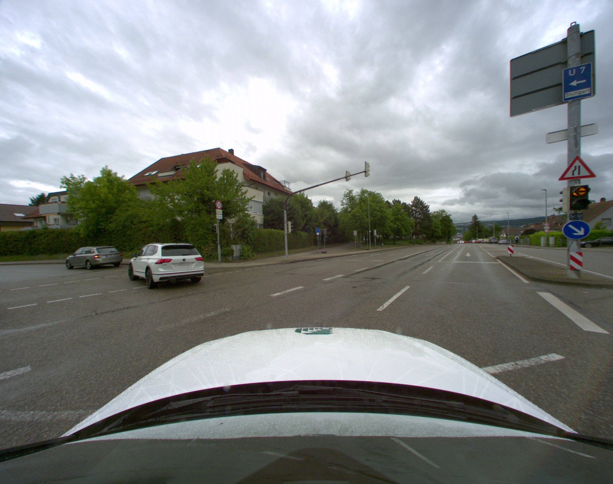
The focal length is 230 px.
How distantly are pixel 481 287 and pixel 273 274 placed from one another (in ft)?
26.6

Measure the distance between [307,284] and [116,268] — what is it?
13.9m

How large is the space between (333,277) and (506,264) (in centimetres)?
1020

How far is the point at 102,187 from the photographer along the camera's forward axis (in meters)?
22.2

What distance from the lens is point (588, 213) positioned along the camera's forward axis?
38.8m

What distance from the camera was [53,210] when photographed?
102 ft

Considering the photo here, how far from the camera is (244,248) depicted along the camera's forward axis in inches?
705

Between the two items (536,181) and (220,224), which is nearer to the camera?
(536,181)

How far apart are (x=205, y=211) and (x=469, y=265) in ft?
57.0

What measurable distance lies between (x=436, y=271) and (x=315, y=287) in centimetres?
602

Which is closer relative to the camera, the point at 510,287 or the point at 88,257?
the point at 510,287

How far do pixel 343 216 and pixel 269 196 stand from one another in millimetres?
13066

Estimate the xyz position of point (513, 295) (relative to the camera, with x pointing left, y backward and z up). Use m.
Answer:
(-5.23, -5.91, -1.38)

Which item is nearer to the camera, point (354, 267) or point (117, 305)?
point (117, 305)

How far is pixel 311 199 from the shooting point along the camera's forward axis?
122 ft

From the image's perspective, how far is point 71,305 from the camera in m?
6.16

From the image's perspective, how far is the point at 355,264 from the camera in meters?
14.7

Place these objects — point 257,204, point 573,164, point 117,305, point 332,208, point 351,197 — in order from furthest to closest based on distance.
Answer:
1. point 332,208
2. point 351,197
3. point 257,204
4. point 573,164
5. point 117,305

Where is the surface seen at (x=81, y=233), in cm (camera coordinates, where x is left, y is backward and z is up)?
(2308, -2308, 74)

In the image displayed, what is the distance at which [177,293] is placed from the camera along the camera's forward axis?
752 cm

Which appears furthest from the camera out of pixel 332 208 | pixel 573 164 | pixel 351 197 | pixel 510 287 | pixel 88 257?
pixel 332 208

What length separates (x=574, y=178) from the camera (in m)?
7.26

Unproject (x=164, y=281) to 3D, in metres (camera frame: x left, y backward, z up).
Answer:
(4.96, -7.76, -1.35)
